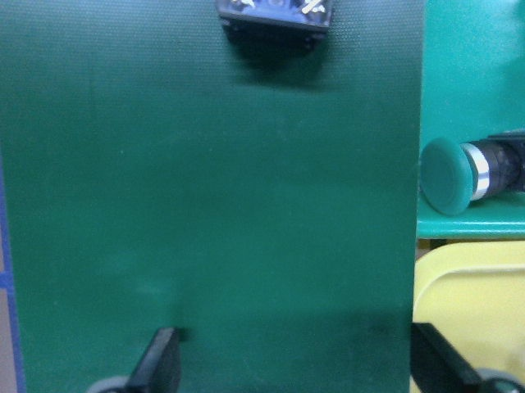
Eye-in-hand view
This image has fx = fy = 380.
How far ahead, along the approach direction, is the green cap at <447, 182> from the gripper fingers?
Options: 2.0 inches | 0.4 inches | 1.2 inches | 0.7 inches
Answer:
1.2 inches
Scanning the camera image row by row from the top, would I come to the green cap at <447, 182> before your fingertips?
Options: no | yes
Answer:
yes
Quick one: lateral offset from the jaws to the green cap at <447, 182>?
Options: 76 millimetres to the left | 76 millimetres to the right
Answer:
76 millimetres to the right
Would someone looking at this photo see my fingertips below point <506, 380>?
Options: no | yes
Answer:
no
